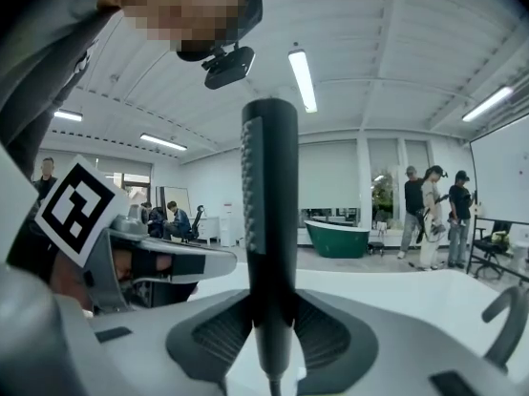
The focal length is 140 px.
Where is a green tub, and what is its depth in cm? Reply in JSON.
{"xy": [332, 241], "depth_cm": 246.8}
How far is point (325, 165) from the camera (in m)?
3.112
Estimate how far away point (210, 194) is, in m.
4.059
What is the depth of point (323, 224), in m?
2.740
